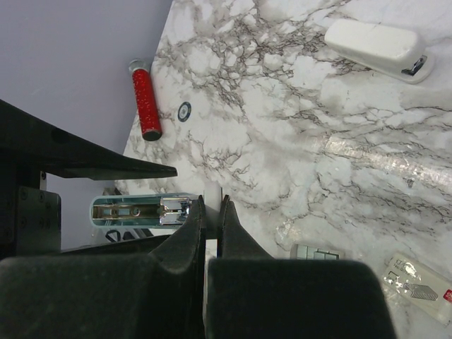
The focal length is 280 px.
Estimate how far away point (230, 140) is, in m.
0.433
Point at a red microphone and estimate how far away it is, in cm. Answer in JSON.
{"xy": [148, 112], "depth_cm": 58.5}
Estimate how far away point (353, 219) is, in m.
0.284
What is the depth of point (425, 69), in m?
0.251
